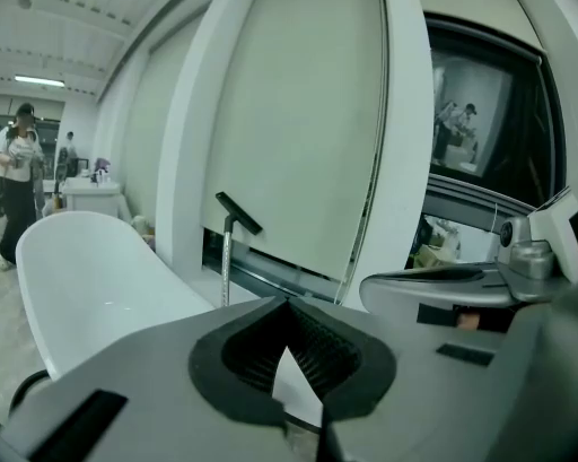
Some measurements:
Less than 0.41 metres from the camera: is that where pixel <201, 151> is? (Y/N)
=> N
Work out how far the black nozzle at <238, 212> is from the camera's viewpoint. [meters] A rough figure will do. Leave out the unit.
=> 0.70
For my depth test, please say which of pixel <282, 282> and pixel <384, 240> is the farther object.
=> pixel <282, 282>
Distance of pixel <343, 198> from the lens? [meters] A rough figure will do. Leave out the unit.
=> 0.55
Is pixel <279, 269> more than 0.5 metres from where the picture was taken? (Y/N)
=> Y
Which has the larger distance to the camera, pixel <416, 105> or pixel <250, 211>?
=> pixel <250, 211>
